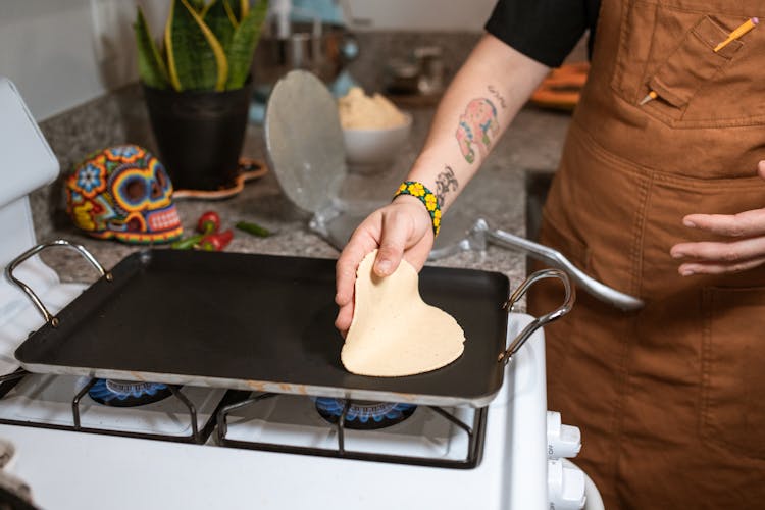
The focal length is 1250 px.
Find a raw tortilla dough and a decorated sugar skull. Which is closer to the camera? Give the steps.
Raw tortilla dough: at (397, 326), depth ≈ 115.0 cm
Decorated sugar skull: at (123, 197), depth ≈ 138.9 cm
Depths: 115.0 < 138.9
Closer: raw tortilla dough
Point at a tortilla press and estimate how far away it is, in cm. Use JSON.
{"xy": [322, 160], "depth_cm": 151.8}
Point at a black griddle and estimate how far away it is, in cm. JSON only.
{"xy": [260, 326], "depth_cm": 117.4}
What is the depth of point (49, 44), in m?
1.461
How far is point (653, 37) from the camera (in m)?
1.286
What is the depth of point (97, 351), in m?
1.130
